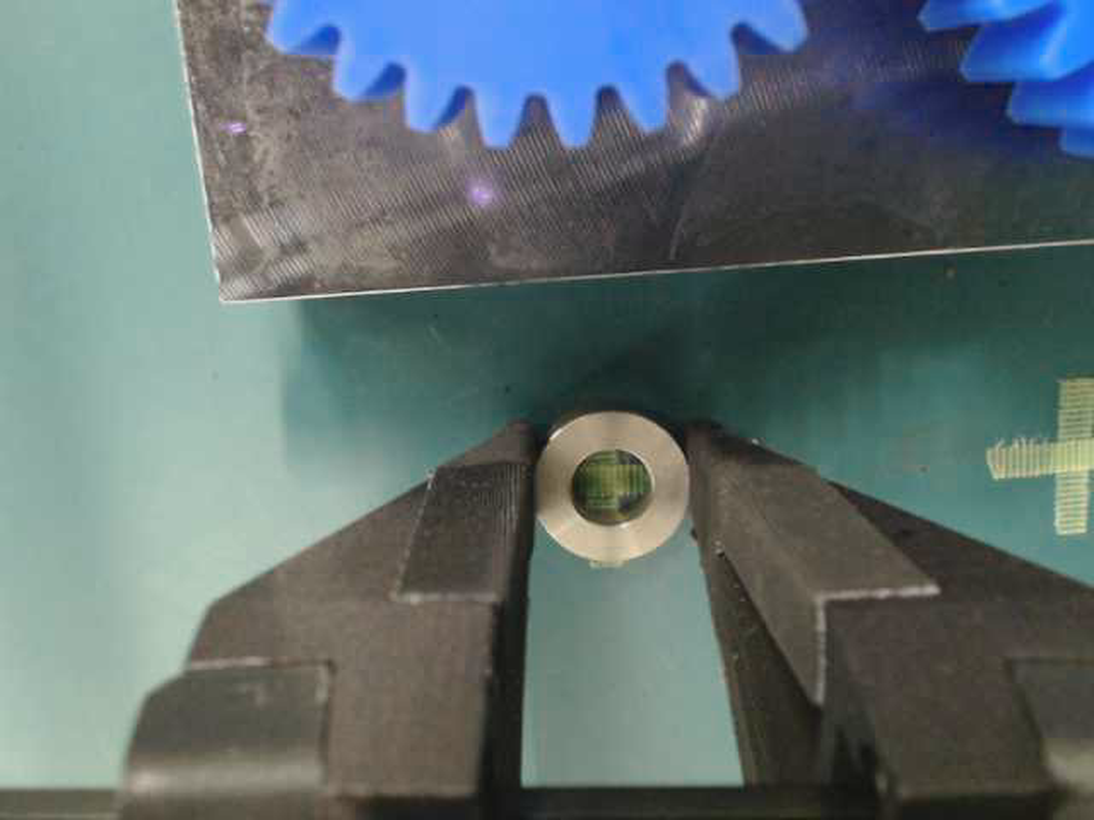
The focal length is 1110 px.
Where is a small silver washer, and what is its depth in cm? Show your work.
Pixel: (614, 487)
Edge pixels: (611, 412), (611, 564)
Apparent size = 564 - 412 = 152 px
Physical size ≈ 2.4 cm
Depth = focal length × physical size / apparent size = 1110 × 2.4 / 152 = 17.5 cm
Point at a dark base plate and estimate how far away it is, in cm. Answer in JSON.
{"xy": [515, 205], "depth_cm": 13.6}
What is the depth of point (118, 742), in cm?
18.9
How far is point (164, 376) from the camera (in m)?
0.17
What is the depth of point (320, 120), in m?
0.13
